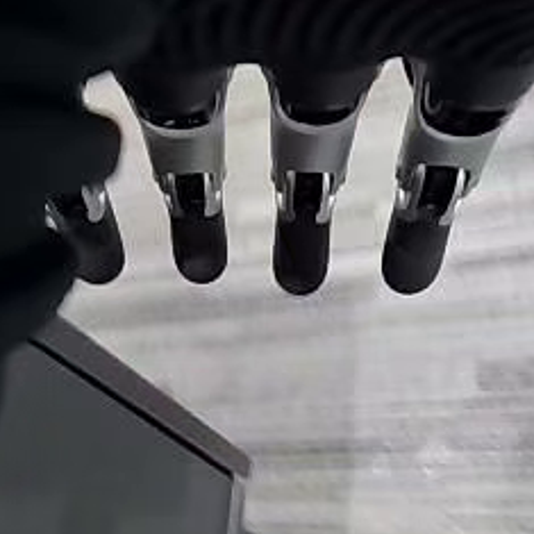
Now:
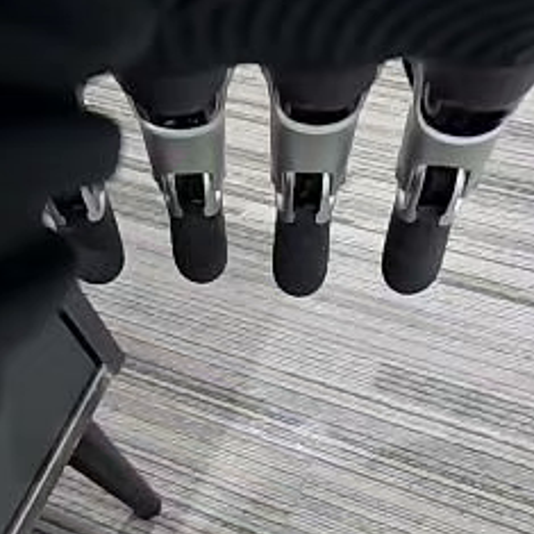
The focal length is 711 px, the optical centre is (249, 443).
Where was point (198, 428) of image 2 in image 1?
[323, 487]
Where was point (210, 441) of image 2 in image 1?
[339, 496]
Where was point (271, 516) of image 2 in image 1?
out of view
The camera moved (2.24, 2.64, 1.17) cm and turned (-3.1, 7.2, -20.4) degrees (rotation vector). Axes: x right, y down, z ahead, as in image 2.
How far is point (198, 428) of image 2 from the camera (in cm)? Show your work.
In image 1: (323, 487)
Lens distortion: small
With the camera's turn undone = (323, 487) rotated by (3.1, -7.2, 20.4) degrees = (222, 456)
Shift in y = 456 - 428 = 28 px
Pixels from centre = 456 - 443 = 13 px
Depth = (focal length × move down - pixels from centre × move ahead) / shift = (711 × 2.64 - 13 × 1.17) / 28 = (1877.04 - 15.21) / 28 = 1861.83 / 28 = 66.5 cm
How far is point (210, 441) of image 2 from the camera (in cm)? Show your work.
In image 1: (339, 496)
Lens distortion: small
With the camera's turn undone = (339, 496) rotated by (3.1, -7.2, 20.4) degrees = (234, 470)
Shift in y = 470 - 441 = 29 px
Pixels from centre = 470 - 443 = 27 px
Depth = (focal length × move down - pixels from centre × move ahead) / shift = (711 × 2.64 - 27 × 1.17) / 29 = (1877.04 - 31.59) / 29 = 1845.45 / 29 = 63.6 cm
